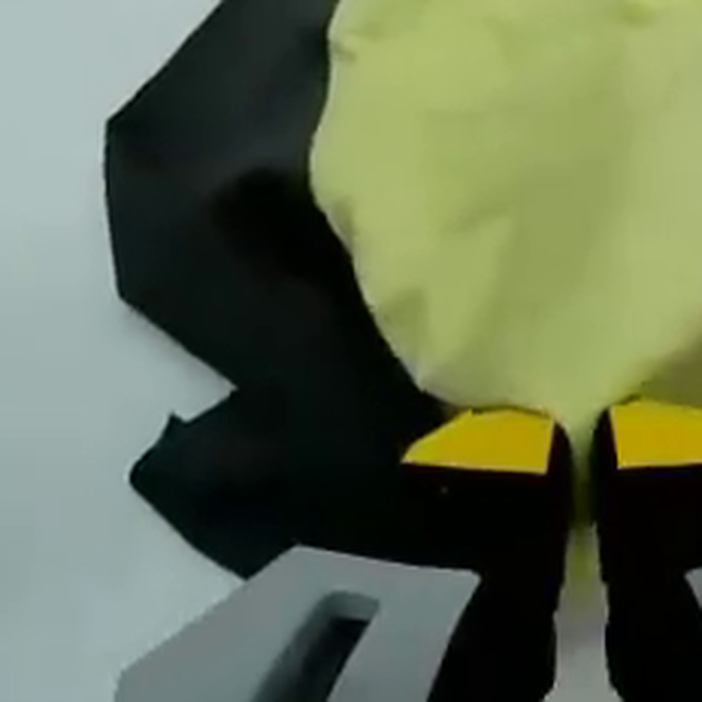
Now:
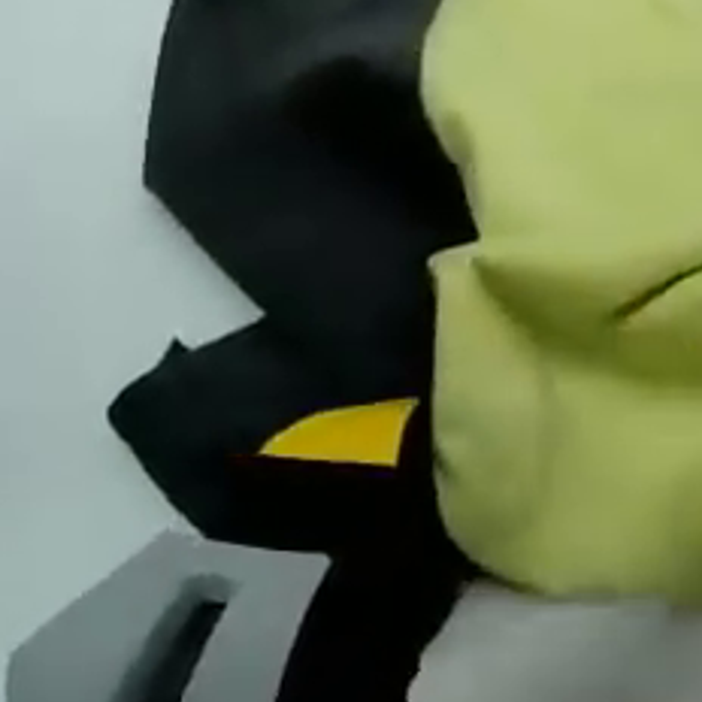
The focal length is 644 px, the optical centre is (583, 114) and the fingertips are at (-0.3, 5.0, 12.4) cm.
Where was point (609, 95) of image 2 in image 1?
[472, 154]
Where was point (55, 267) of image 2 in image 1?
[62, 376]
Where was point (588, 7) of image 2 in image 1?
[447, 76]
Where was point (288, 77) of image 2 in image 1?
[211, 191]
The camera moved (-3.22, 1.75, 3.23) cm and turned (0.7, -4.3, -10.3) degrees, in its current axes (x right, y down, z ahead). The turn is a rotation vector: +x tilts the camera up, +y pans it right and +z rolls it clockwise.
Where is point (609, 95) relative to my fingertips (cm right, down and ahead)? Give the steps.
Same point in image 1: (472, 154)
Lens distortion: small
Corrected for the turn = (472, 154) rotated by (-0.7, 4.3, 10.3) degrees = (515, 145)
Disparity in x = 515 - 609 = -94 px
Pixels from centre = 515 - 583 = -68 px
Depth = (focal length × move right - pixels from centre × move ahead) / disparity = (644 × (-3.22) - (-68) × 3.23) / (-94) = (-2073.68 - (-219.64)) / (-94) = -1854.04 / (-94) = 19.7 cm
Right of the camera = (x - centre x) × depth / focal length = (609 - 583) × 19.7 / 644 = 0.8 cm
Down from the camera = (y - centre y) × depth / focal length = (95 - 114) × 19.7 / 644 = -0.6 cm
Offset = (right, down, depth) - fingertips = (0.8, -0.6, 19.7) - (-0.3, 5.0, 12.4) = (1.1, -5.6, 7.3) cm
If I closed now, would that point be between the fingertips? no
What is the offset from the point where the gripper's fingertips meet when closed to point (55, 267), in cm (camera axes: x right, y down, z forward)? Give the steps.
Same point in image 1: (62, 376)
Lens distortion: too large to triangulate
Depth ≈ 14.1 cm
Right of the camera ≈ -15.9 cm
Down from the camera ≈ 4.6 cm
Offset = (right, down, depth) - fingertips = (-15.9, 4.6, 14.1) - (-0.3, 5.0, 12.4) = (-15.6, -0.4, 1.7) cm
If I closed now, would that point be between the fingertips? no
